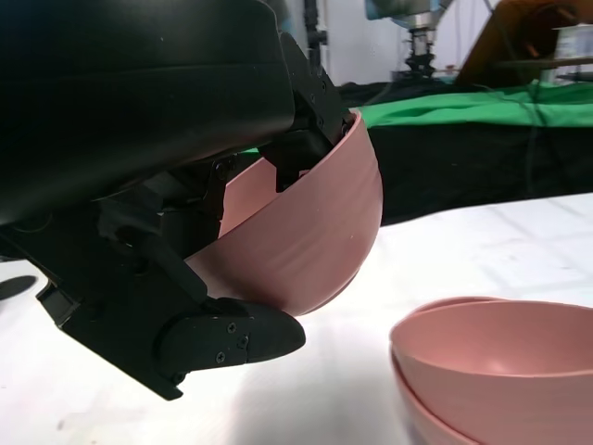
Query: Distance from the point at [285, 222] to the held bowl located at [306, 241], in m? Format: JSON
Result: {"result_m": 0.011}
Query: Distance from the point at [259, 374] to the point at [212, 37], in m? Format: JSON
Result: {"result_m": 0.260}
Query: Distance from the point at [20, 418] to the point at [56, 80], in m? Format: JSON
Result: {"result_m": 0.307}
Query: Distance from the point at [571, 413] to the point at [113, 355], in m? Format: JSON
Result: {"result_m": 0.163}
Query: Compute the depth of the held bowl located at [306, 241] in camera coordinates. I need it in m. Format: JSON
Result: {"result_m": 0.122}
